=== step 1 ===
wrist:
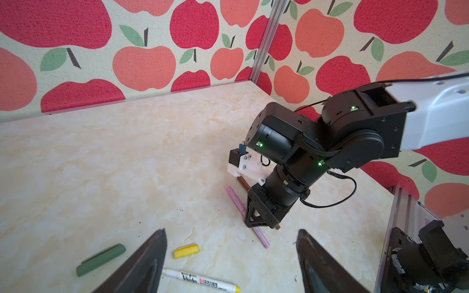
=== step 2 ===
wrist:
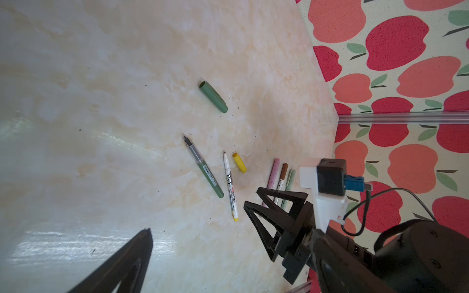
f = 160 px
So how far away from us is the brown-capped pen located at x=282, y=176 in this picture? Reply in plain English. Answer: Depth: 436 mm.
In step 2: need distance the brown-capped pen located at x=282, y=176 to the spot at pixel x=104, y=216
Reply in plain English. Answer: Around 377 mm, point to point.
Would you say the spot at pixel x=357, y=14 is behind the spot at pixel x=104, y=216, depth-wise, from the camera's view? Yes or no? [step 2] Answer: Yes
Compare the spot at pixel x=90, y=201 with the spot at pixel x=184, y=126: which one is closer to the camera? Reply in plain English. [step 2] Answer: Closer: the spot at pixel x=90, y=201
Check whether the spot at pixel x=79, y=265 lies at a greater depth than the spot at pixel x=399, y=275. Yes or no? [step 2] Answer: Yes
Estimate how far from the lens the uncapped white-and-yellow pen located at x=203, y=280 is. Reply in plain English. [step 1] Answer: It's about 261 mm away.
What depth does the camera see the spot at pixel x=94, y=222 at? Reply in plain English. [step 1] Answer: It's 278 mm away.
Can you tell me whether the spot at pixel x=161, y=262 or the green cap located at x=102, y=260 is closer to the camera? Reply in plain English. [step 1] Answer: The spot at pixel x=161, y=262 is closest.
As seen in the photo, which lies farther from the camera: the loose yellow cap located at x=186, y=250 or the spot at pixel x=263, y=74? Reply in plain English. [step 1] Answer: That's the spot at pixel x=263, y=74.
